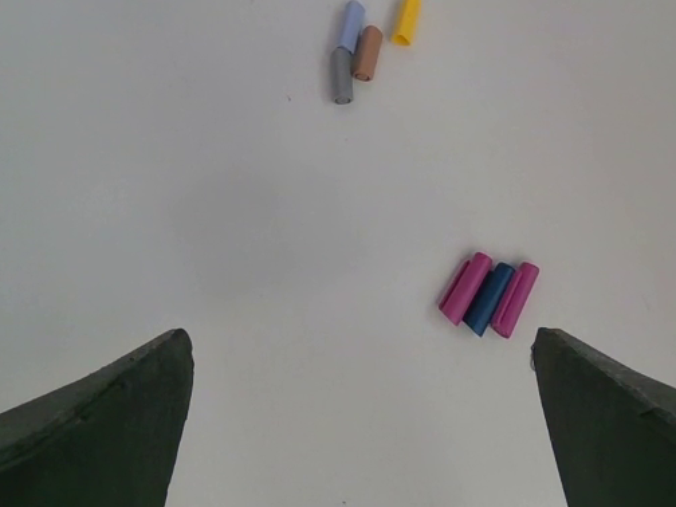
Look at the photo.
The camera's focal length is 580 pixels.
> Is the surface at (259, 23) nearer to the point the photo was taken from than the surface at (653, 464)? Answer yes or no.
No.
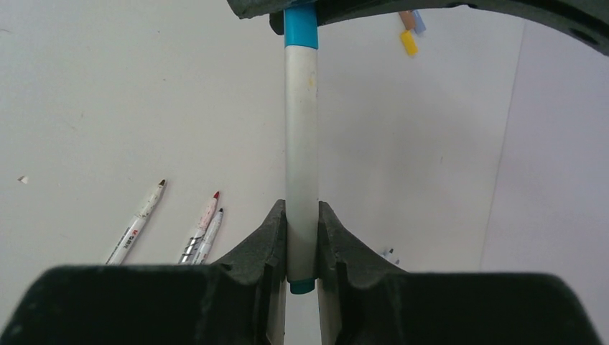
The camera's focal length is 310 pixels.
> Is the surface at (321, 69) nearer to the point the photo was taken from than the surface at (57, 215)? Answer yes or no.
No.
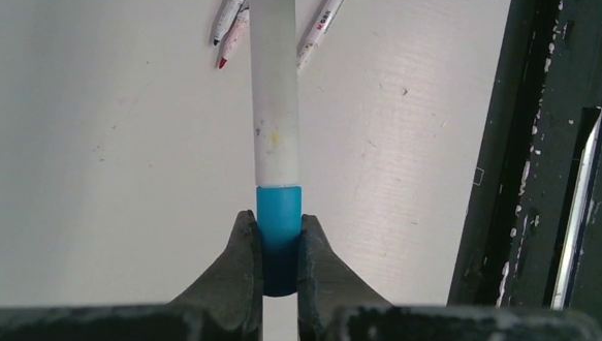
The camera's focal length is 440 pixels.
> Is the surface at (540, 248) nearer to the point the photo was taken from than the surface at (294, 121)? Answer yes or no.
No.
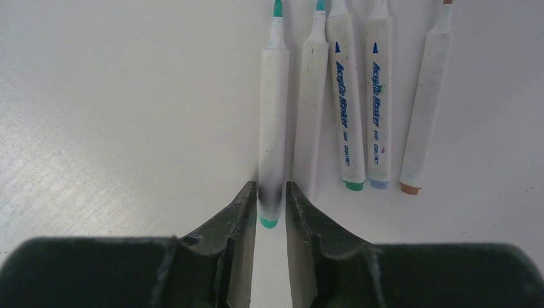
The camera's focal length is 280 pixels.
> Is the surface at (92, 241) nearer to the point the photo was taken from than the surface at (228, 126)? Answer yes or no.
Yes.
